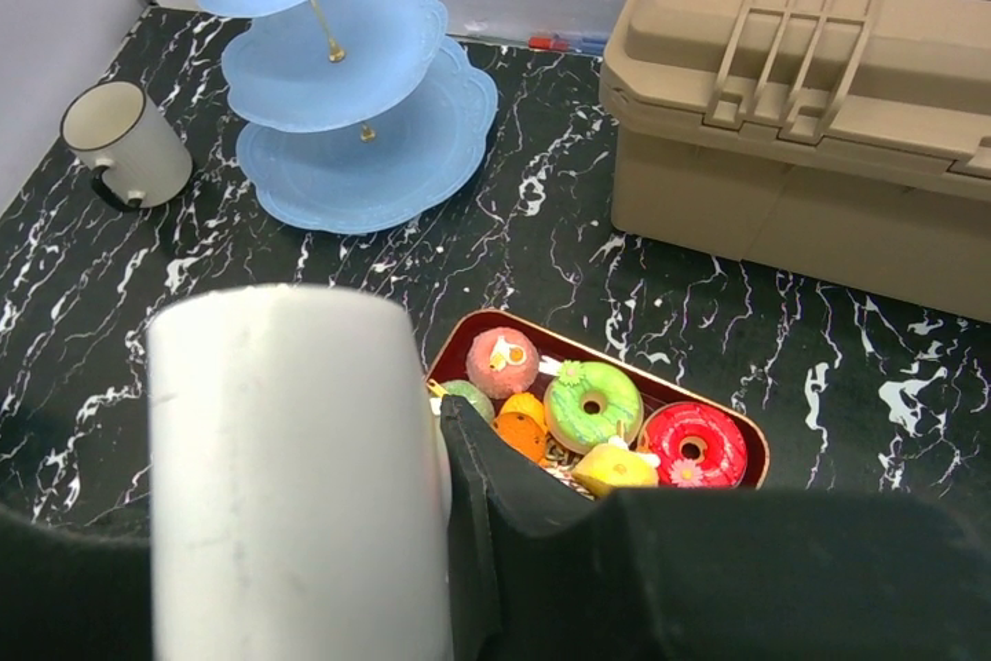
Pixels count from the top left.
Teleop here, how wide is the green donut seen at (588, 384) so I can set the jaws? [cm] Roughly is fine. Format: JSON
Answer: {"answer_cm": 7}
How much is the distance from the green donut seen at (588, 384) to the dark red tray seen at (664, 393)? [cm] Roughly is fine. Format: JSON
Answer: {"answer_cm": 6}
Estimate how far from the lens the dark red tray seen at (664, 393) is. [cm] Roughly is fine. Format: JSON
Answer: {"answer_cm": 43}
